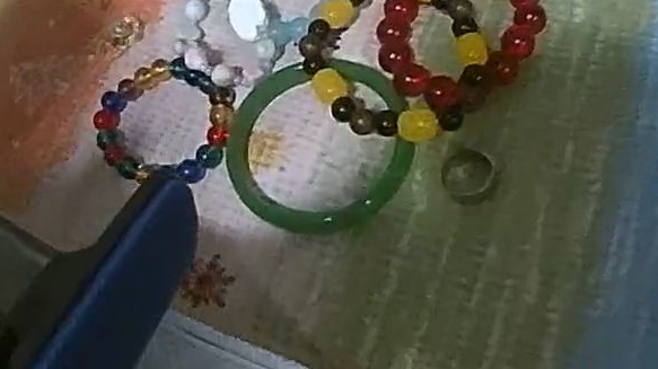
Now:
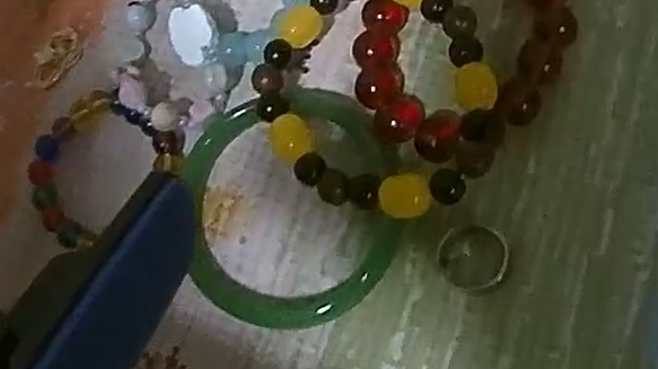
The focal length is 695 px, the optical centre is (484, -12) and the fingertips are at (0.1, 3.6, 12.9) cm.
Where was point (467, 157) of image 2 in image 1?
[466, 97]
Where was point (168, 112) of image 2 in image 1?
[226, 71]
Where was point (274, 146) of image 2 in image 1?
[313, 95]
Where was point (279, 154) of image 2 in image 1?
[317, 101]
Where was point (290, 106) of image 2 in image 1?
[329, 64]
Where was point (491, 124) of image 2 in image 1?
[483, 79]
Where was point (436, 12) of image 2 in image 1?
[442, 2]
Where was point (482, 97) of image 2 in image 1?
[477, 56]
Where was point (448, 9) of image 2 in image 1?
out of view
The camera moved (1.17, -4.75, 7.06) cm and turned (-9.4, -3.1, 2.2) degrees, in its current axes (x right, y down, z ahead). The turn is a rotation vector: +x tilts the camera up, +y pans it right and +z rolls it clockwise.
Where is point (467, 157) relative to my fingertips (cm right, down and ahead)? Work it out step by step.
Match in image 1: (466, 97)
Lens distortion: small
With the camera's turn undone = (466, 97) rotated by (9.4, 3.1, -2.2) degrees = (506, -18)
Parallax in y = -18 − 157 = -175 px
Pixels from centre = -18 − (-12) = -6 px
Depth = (focal length × move down − pixels from centre × move ahead) / parallax = (695 × (-4.75) − (-6) × 7.06) / (-175) = (-3301.25 − (-42.36)) / (-175) = -3258.89 / (-175) = 18.6 cm
Right of the camera = (x − centre x) × depth / focal length = (467 − 484) × 18.6 / 695 = -0.5 cm
Down from the camera = (y − centre y) × depth / focal length = (157 − (-12)) × 18.6 / 695 = 4.5 cm
Offset = (right, down, depth) − fingertips = (-0.5, 4.5, 18.6) − (0.1, 3.6, 12.9) = (-0.6, 0.9, 5.7) cm
Between the fingers? no
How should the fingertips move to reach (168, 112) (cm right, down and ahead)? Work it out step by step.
Match in image 1: (226, 71)
Lens distortion: large, but it mostly cancels out here
With the camera's turn undone = (226, 71) rotated by (9.4, 3.1, -2.2) degrees = (271, -35)
Parallax in y = -35 − 112 = -147 px
Pixels from centre = -35 − (-12) = -23 px
Depth = (focal length × move down − pixels from centre × move ahead) / parallax = (695 × (-4.75) − (-23) × 7.06) / (-147) = (-3301.25 − (-162.38)) / (-147) = -3138.87 / (-147) = 21.4 cm
Right of the camera ≈ -10.6 cm
Down from the camera ≈ 4.2 cm
Offset = (right, down, depth) − fingertips = (-10.6, 4.2, 21.4) − (0.1, 3.6, 12.9) = (-10.7, 0.6, 8.5) cm
Between the fingers? no
